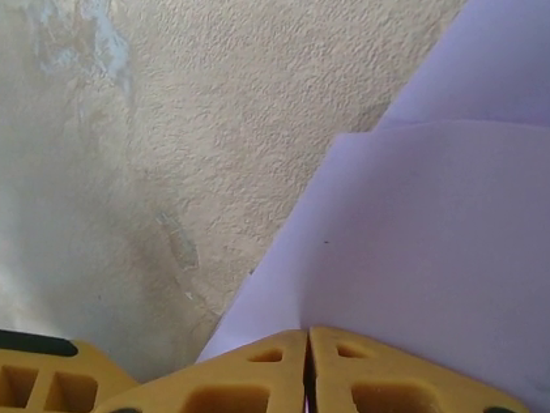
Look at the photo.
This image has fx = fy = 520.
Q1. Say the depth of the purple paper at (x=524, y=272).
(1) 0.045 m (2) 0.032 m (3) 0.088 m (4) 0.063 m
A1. (4)

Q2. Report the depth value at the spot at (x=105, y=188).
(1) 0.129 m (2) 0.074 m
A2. (1)

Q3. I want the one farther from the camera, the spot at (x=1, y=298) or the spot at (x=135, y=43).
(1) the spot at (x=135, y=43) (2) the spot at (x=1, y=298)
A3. (2)

